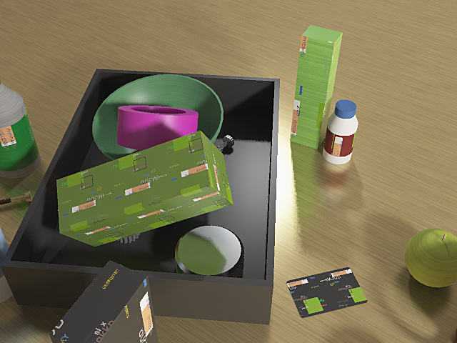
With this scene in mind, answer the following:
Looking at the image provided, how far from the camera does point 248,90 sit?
2.881 feet

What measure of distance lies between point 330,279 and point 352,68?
499 mm

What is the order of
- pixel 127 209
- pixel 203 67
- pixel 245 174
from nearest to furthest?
pixel 127 209
pixel 245 174
pixel 203 67

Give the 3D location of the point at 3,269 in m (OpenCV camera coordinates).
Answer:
(-0.249, 0.109, 0.598)

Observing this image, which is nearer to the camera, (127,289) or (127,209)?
(127,289)

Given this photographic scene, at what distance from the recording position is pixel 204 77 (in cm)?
86.9

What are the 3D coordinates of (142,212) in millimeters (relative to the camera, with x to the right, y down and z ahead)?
(-100, 48, 628)

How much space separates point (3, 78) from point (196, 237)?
1.819ft

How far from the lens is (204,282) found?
581mm

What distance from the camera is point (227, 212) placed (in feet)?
2.466

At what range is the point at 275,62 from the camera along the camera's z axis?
1043 mm

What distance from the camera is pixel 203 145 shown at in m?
0.613

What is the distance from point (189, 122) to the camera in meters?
0.719

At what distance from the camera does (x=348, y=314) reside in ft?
2.094

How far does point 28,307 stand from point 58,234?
0.363ft

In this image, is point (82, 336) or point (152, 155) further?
point (152, 155)

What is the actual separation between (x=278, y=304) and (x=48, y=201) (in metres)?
0.320

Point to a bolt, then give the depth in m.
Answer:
(226,142), 0.843 m
